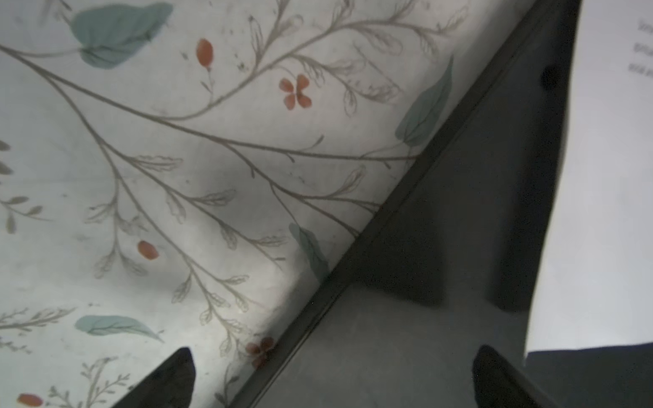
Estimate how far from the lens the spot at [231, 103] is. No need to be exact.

10 centimeters

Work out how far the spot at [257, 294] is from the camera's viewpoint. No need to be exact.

12 centimeters

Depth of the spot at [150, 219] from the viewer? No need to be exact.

11 centimeters

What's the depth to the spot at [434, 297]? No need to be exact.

11 centimeters

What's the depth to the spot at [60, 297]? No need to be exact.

11 centimeters

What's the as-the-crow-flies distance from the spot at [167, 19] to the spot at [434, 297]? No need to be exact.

13 centimeters

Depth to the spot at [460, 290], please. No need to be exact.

11 centimeters

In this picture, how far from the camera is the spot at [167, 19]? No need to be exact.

9 centimeters

